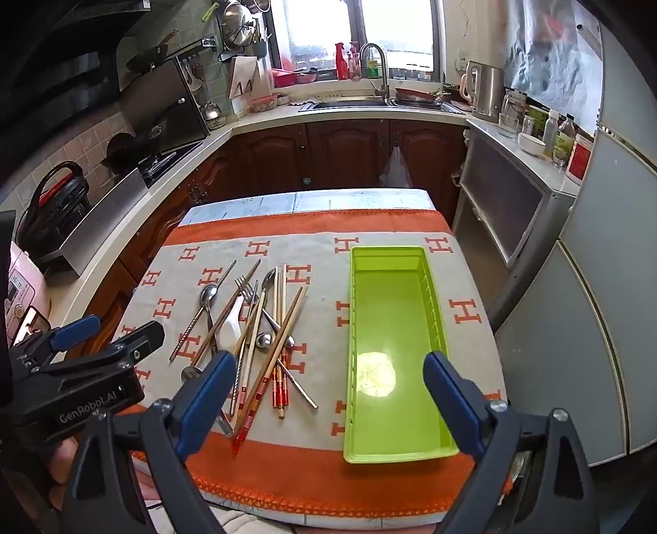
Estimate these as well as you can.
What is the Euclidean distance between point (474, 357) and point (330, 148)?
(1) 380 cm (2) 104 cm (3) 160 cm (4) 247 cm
(2)
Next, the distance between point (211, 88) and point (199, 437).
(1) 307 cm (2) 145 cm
(2)
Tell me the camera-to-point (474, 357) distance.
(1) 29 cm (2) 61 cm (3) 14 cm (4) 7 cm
(1)
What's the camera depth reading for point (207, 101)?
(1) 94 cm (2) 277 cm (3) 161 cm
(1)
